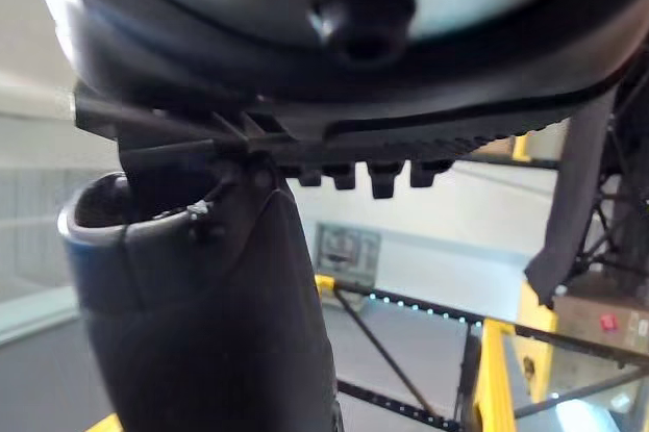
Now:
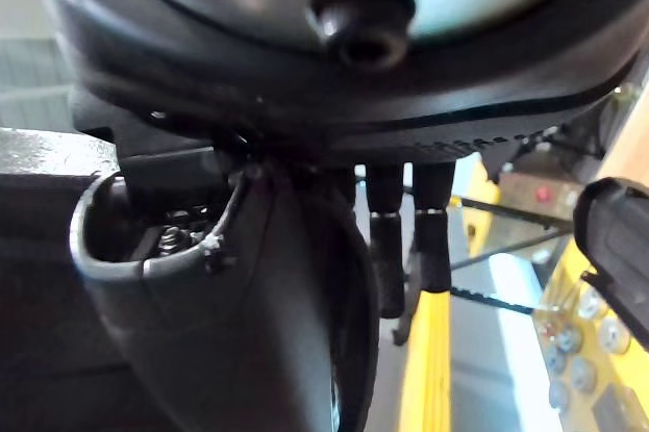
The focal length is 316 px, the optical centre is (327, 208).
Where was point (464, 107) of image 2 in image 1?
on the gripper
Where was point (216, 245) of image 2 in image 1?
moved
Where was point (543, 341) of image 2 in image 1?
out of view
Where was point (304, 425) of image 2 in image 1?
out of view
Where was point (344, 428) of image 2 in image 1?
out of view
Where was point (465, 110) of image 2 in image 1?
on the gripper
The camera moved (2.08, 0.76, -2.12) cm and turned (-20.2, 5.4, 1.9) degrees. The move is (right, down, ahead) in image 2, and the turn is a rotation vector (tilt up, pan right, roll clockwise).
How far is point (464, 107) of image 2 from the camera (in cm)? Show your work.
Match in image 1: it moves with the camera, so can't triangulate
Depth by eye ≈ 6.1 cm
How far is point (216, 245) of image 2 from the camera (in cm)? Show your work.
Match in image 1: it moved, so can't triangulate
Depth by eye ≈ 5.4 cm
